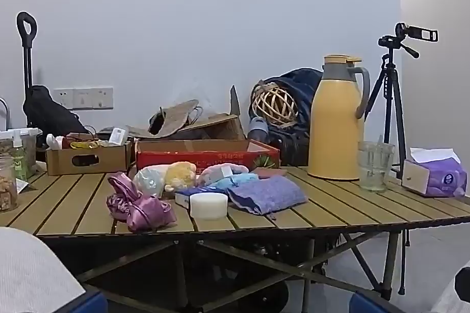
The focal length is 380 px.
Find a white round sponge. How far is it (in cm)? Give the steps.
Position in the image: (210, 205)
Edges: (189, 209), (227, 204)
Span in the image = sqrt((227 - 189)**2 + (209 - 204)**2) = 38 px
Real span ~ 6.0 cm
Depth = focal length * real span / span in the image = 380 * 6.0 / 38 = 60.0 cm
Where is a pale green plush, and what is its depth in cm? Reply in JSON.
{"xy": [148, 179], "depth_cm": 67.2}
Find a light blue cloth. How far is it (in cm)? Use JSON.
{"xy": [233, 178], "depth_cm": 68.3}
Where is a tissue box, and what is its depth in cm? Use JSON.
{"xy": [437, 176], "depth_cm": 73.7}
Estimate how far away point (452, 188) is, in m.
0.752
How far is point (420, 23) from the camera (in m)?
2.676
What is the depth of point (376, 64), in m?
1.671
